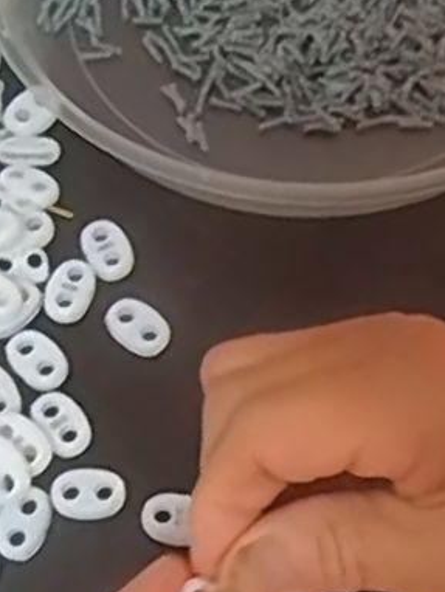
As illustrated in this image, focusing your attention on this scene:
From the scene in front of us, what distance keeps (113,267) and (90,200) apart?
3.0cm

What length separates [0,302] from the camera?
30.9cm

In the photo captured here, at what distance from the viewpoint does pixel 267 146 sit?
352 millimetres

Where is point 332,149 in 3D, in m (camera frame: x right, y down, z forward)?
(0.039, -0.052, 0.351)

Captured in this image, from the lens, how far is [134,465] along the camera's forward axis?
0.964 ft

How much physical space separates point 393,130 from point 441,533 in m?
0.188

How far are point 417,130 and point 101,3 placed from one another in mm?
130

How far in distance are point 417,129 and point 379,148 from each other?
0.015 m

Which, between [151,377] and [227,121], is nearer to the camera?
[151,377]

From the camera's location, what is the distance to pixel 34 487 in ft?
0.947

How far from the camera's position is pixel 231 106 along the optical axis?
35.6 centimetres

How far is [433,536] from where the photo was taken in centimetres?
20.1

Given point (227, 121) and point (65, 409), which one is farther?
point (227, 121)

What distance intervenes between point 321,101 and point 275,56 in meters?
0.025

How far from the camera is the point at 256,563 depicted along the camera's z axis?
21.6cm

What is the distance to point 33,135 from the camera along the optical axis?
0.344 meters

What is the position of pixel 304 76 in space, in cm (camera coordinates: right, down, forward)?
(3.0, -7.9, 35.8)

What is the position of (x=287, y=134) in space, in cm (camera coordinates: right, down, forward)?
(2.3, -5.8, 35.3)

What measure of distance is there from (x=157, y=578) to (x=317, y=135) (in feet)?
0.616

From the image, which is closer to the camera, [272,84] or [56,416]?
[56,416]

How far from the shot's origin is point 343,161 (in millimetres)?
349
